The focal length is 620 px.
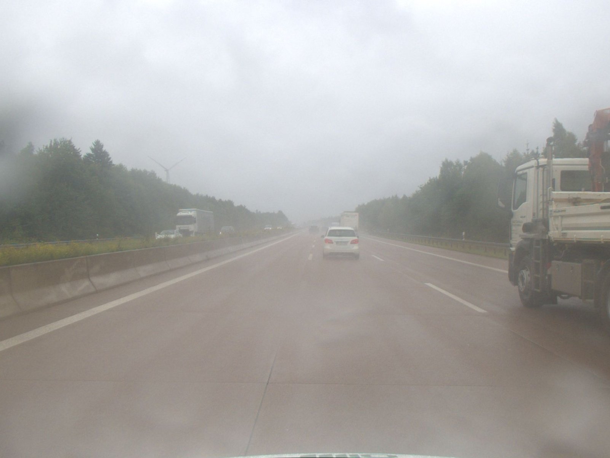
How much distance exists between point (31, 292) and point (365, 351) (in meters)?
6.55

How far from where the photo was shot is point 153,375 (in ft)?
21.0

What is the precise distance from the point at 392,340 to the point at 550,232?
4615 millimetres

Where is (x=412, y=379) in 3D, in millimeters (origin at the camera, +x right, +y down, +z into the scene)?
(1095, 1465, 6262)

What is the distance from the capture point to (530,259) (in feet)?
34.3

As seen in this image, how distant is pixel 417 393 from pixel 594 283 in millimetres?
5224

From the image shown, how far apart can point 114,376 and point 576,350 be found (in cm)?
571

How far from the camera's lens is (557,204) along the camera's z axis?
11.0 meters

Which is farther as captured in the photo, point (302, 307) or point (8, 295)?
point (302, 307)

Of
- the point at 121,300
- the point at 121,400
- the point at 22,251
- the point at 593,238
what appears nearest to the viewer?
the point at 121,400

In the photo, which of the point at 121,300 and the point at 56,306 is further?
the point at 121,300

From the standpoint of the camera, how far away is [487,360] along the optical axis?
7.14 meters

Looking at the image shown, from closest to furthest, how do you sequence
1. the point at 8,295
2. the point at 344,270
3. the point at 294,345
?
1. the point at 294,345
2. the point at 8,295
3. the point at 344,270

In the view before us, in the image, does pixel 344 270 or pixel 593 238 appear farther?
pixel 344 270

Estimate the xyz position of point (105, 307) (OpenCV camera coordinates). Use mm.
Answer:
(-3712, 1388, 11539)

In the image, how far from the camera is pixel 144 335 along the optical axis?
28.1ft

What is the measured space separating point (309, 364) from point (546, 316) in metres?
5.16

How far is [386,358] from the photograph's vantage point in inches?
283

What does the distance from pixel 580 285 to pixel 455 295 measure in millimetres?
4249

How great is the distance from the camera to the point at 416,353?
292 inches

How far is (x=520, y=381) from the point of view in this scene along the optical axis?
6265 mm

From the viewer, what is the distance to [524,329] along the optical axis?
940 centimetres

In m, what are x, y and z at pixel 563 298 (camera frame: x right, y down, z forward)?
(4.33, 1.10, 10.24)
